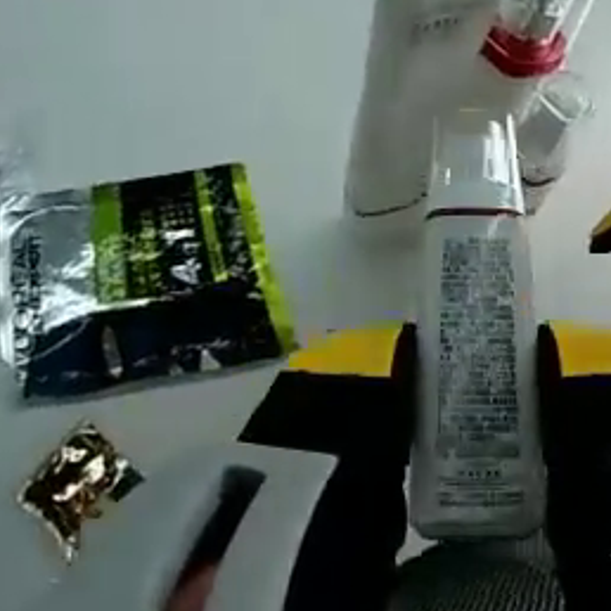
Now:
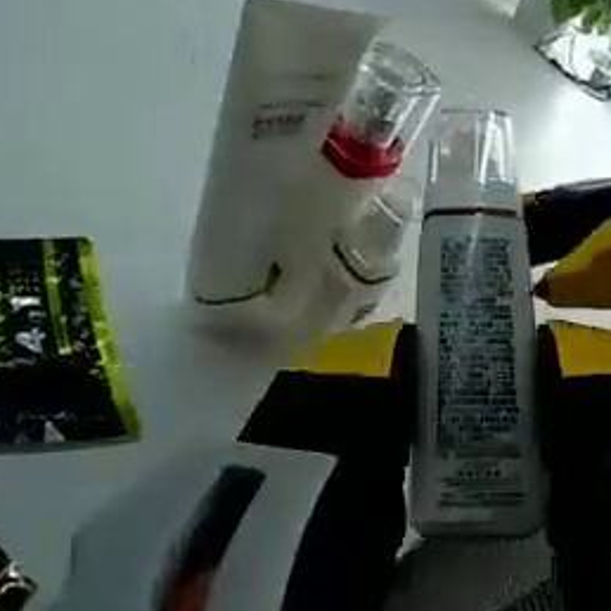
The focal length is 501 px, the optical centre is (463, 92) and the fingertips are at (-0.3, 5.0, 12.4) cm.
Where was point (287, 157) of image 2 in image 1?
[446, 61]
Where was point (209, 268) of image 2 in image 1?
[369, 181]
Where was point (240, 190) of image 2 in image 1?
[398, 100]
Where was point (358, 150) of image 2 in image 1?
[520, 48]
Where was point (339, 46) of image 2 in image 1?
out of view
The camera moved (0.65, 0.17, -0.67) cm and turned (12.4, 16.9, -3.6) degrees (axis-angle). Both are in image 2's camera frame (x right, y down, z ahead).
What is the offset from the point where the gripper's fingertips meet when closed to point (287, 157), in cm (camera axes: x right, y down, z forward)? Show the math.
In image 1: (446, 61)
Lens distortion: too large to triangulate
Depth by eye ≈ 18.5 cm
Right of the camera ≈ -6.8 cm
Down from the camera ≈ 2.5 cm
From the fingertips = (right, down, depth) - fingertips = (-6.8, 2.5, 18.5) - (-0.3, 5.0, 12.4) = (-6.5, -2.5, 6.1) cm
Would closing now pinch that exact spot? no
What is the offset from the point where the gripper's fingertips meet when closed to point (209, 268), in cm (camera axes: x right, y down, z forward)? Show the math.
In image 1: (369, 181)
Lens distortion: too large to triangulate
Depth by eye ≈ 19.3 cm
Right of the camera ≈ -11.3 cm
Down from the camera ≈ 7.8 cm
From the fingertips = (right, down, depth) - fingertips = (-11.3, 7.8, 19.3) - (-0.3, 5.0, 12.4) = (-11.0, 2.8, 6.9) cm
Would closing now pinch that exact spot? no
